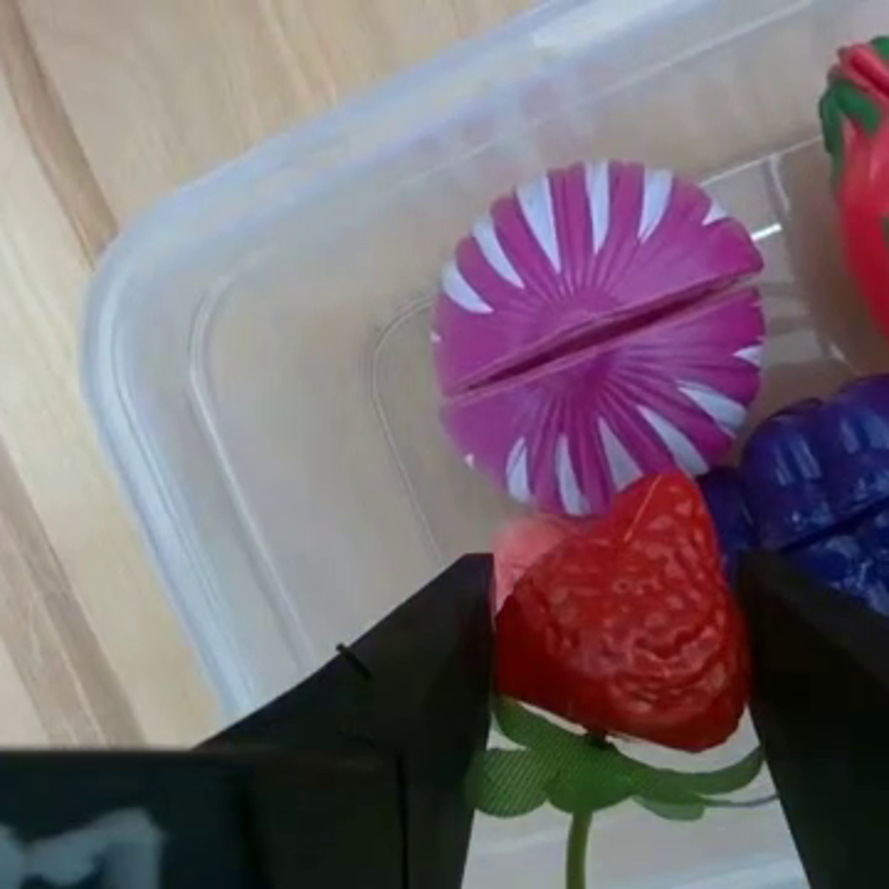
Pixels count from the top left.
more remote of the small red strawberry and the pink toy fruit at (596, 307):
the pink toy fruit
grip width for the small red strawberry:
3 centimetres
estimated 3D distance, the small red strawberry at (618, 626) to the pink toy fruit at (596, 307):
5 centimetres
